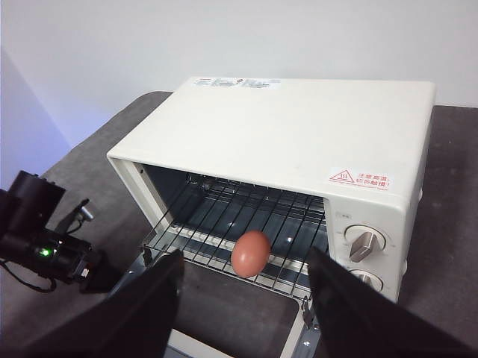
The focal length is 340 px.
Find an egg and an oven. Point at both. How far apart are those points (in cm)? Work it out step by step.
Egg: pixel (251, 250), depth ≈ 41.9 cm
Oven: pixel (311, 163), depth ≈ 33.4 cm
Gap across the image ≈ 11.9 cm
Depth gap = 41.9 − 33.4 = 8.5 cm
Total distance = √(gap across the image² + depth gap²) = √(11.9² + 8.5²) = 14.6 cm
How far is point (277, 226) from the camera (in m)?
0.512
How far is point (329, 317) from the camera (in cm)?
9.8
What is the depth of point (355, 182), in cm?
30.1
